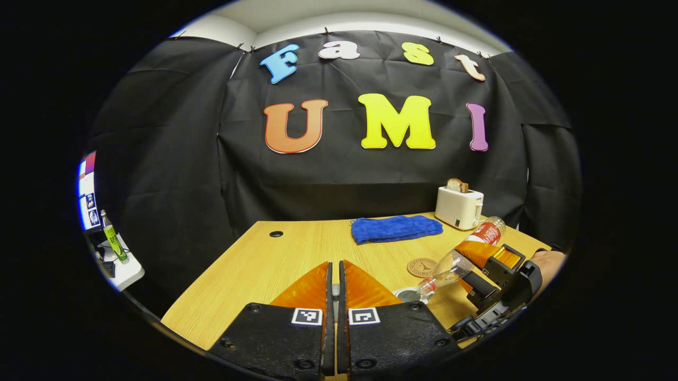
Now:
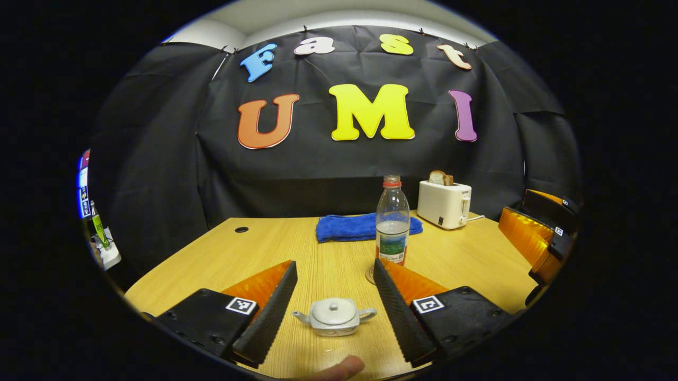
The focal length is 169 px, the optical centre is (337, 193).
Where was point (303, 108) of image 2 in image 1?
[332, 114]
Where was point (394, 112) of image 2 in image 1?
[419, 124]
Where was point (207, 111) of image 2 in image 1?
[228, 112]
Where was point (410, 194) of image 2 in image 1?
[429, 199]
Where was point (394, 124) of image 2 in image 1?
[418, 135]
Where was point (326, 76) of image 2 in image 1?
[354, 83]
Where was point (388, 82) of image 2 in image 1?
[413, 94]
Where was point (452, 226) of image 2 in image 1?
[466, 227]
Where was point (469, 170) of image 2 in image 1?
[479, 177]
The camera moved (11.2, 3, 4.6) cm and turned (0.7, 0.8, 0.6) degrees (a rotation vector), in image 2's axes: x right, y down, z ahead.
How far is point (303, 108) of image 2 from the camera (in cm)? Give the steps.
In image 1: (332, 114)
Lens distortion: too large to triangulate
Estimated depth ~ 63.2 cm
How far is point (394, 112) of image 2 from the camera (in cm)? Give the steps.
In image 1: (419, 124)
Lens distortion: too large to triangulate
Estimated depth ~ 59.5 cm
